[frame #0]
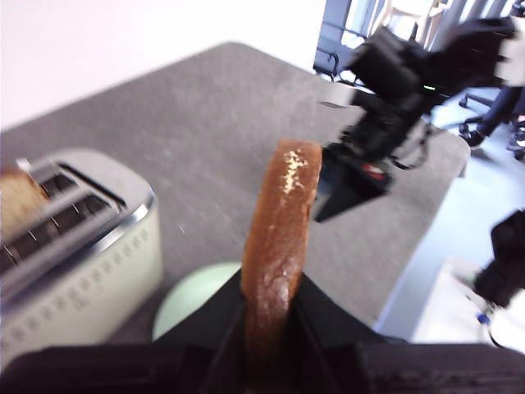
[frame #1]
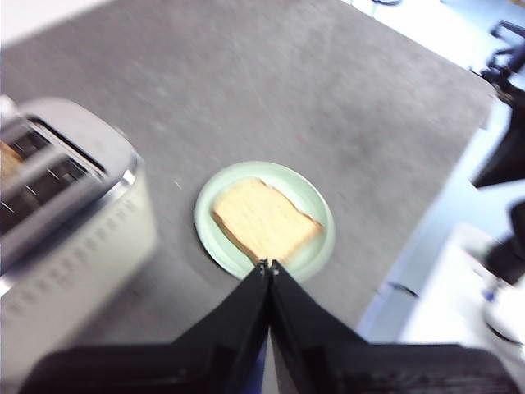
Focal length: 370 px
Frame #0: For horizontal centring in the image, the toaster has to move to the right.
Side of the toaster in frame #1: left.
